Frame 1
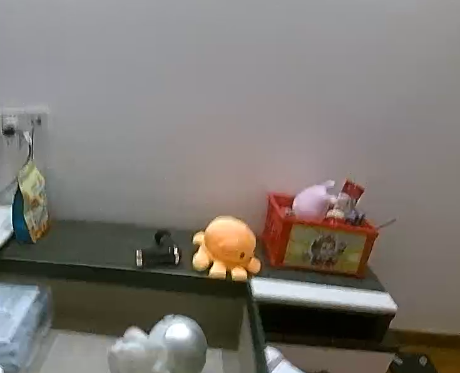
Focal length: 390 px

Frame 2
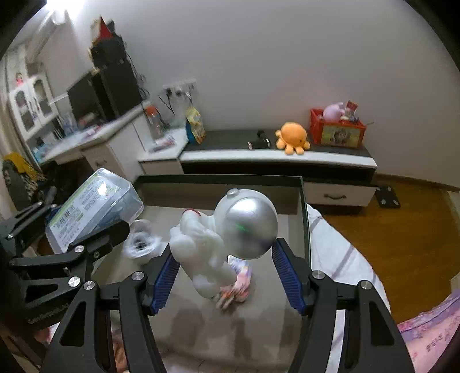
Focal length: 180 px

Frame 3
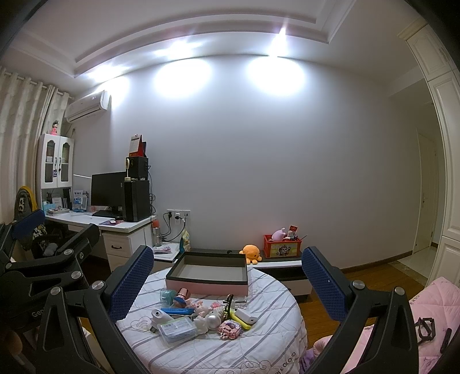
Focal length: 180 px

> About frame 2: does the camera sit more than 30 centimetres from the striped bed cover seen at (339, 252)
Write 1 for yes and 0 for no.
0
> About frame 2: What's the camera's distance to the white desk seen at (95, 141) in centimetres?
75.5
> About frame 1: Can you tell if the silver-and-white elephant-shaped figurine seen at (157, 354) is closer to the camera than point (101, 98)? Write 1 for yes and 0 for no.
1
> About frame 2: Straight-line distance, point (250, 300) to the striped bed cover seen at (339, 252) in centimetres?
13.2
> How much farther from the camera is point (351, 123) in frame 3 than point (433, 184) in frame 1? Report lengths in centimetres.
21.7
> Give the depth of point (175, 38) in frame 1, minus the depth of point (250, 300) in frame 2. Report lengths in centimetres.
94.1
